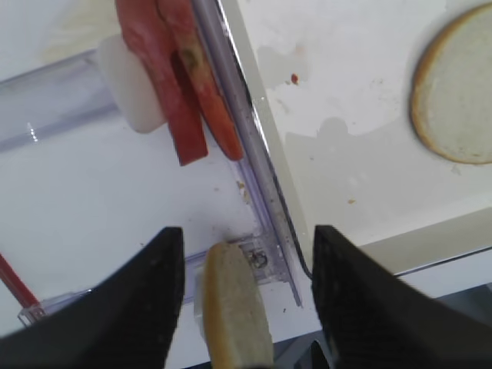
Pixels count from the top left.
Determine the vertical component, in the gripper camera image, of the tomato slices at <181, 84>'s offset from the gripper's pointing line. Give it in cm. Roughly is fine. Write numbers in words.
five centimetres up
